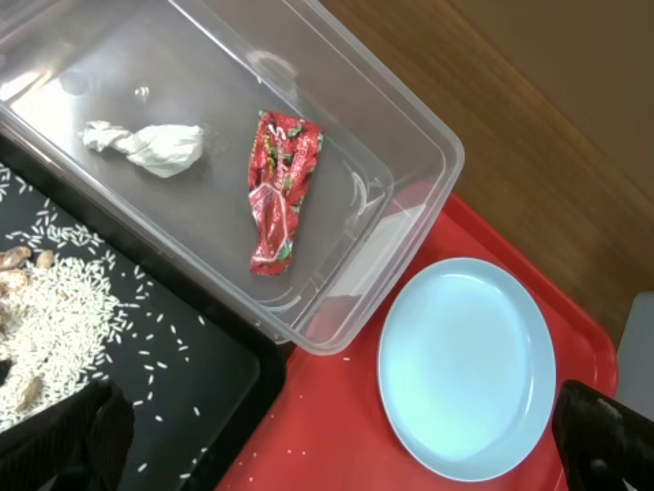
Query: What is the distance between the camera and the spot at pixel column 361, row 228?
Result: 0.384 m.
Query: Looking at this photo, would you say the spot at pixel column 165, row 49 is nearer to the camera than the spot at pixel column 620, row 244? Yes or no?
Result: Yes.
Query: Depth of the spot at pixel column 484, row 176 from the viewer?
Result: 0.452 m.
